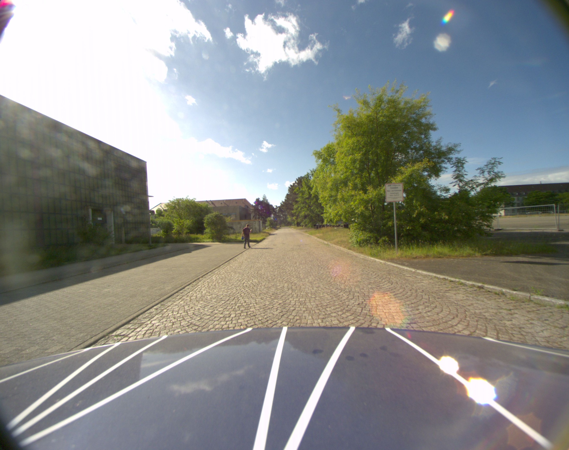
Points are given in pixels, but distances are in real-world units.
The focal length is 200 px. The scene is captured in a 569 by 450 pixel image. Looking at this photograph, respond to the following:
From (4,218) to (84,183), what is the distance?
238 inches

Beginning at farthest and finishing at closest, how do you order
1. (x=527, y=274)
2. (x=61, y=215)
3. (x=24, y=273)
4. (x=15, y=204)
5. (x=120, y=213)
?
1. (x=120, y=213)
2. (x=61, y=215)
3. (x=15, y=204)
4. (x=24, y=273)
5. (x=527, y=274)

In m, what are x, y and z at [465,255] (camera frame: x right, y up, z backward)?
(6.83, -1.06, -7.58)

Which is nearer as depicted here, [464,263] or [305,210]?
[464,263]

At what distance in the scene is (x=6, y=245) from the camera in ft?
40.9

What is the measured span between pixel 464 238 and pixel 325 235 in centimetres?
1283

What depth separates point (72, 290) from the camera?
577cm

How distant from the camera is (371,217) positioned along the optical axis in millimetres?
11848

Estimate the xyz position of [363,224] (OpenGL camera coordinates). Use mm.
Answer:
(3929, 137, -10044)

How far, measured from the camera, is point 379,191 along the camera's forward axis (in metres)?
10.2

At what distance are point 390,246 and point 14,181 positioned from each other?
23.4 meters

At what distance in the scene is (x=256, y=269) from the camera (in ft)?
25.7

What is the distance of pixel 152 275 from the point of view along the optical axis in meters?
7.36

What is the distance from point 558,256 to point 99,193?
3041 cm

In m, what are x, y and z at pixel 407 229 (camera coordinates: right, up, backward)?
(5.51, -0.12, -9.01)

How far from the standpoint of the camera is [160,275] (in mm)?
7361

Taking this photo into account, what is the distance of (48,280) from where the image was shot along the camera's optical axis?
6928 millimetres

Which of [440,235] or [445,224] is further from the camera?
[440,235]

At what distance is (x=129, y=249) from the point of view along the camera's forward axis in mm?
14818

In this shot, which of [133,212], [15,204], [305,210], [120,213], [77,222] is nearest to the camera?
[15,204]

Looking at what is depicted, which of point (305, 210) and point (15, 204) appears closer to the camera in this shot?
point (15, 204)

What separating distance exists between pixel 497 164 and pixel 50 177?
27659mm

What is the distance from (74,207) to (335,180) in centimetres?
2117
